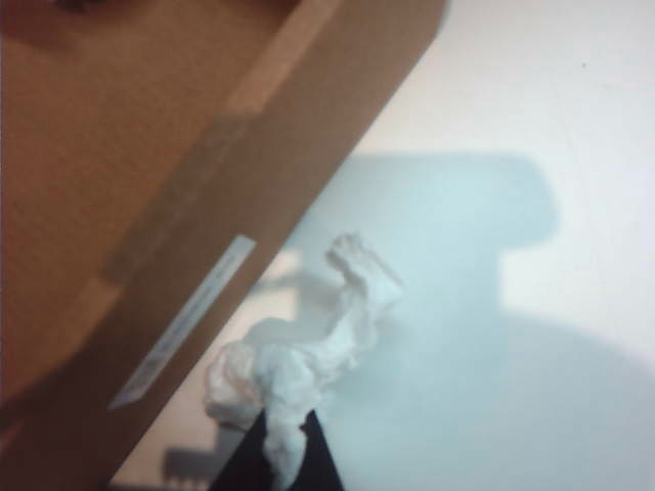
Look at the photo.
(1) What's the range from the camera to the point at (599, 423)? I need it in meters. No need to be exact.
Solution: The depth is 0.11 meters.
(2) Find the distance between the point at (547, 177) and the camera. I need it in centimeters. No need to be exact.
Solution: Roughly 12 centimeters from the viewpoint.
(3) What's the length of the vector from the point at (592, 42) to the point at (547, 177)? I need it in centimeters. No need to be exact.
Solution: 4 centimeters
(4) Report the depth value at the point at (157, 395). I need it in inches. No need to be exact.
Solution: Depth: 5 inches.
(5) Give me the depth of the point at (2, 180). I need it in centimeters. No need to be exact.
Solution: Close to 14 centimeters.
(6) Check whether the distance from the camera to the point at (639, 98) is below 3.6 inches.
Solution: Nope
